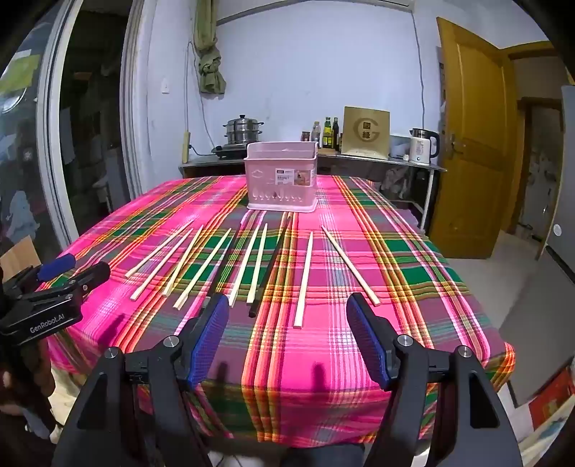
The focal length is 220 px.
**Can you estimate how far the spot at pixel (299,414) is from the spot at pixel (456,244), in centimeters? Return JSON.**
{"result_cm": 185.4}

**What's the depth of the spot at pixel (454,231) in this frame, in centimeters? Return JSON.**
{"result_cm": 135.9}

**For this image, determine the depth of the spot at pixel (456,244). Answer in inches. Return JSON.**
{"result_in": 55.2}

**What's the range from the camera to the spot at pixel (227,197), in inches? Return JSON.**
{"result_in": 21.9}

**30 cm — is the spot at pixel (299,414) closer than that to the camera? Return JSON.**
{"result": true}

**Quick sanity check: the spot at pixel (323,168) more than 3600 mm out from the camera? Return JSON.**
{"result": false}

